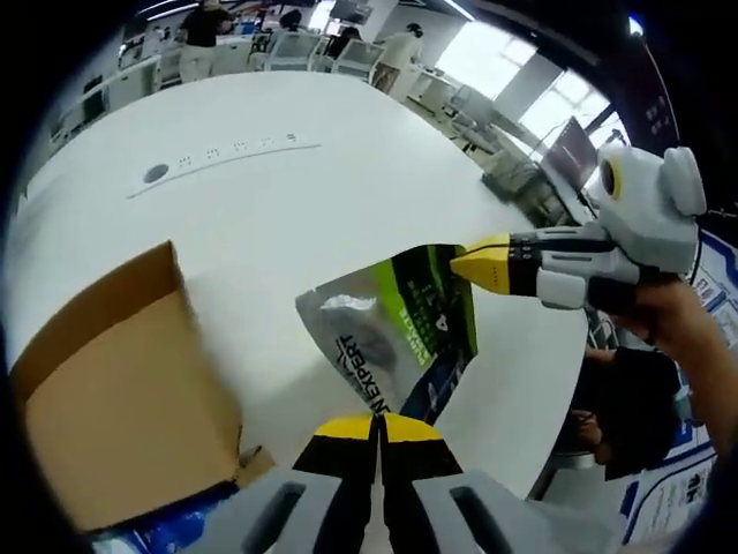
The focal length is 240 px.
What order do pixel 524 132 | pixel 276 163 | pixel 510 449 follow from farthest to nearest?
pixel 524 132
pixel 276 163
pixel 510 449

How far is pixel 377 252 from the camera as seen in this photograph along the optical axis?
0.25m

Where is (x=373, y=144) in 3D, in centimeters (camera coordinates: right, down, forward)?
(-1.4, -28.0, 37.1)

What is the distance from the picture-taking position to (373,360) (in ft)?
0.41

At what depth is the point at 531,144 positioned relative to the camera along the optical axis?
2.64 metres

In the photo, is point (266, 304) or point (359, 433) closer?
point (359, 433)

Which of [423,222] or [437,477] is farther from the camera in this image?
[423,222]

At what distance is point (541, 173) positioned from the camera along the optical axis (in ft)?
1.92

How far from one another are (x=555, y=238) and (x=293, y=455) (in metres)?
0.24

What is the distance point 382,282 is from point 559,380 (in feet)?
1.16

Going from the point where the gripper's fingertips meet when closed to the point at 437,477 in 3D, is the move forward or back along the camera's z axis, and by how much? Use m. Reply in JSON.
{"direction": "back", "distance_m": 0.067}

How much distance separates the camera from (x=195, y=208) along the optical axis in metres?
0.19

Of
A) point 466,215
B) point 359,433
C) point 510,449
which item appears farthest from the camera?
point 466,215

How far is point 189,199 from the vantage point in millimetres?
188

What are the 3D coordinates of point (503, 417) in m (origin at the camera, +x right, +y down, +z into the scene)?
(0.136, 0.129, 0.223)

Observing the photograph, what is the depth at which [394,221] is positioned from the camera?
28.9 cm

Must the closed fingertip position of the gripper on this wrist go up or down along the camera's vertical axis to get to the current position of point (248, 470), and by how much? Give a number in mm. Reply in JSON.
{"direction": "down", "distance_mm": 66}

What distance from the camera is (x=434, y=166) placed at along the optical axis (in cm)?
42.0

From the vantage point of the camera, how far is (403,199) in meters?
0.32

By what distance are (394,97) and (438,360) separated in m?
3.93

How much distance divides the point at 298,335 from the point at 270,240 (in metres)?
0.10

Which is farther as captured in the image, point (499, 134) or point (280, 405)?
point (499, 134)

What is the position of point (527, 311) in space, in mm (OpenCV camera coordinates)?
(227, 15, 328)

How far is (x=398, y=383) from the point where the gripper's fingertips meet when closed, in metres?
0.02

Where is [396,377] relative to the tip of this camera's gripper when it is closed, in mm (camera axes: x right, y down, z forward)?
(11, -7, 10)

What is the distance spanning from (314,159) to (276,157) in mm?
54

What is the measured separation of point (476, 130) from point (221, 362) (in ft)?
9.26
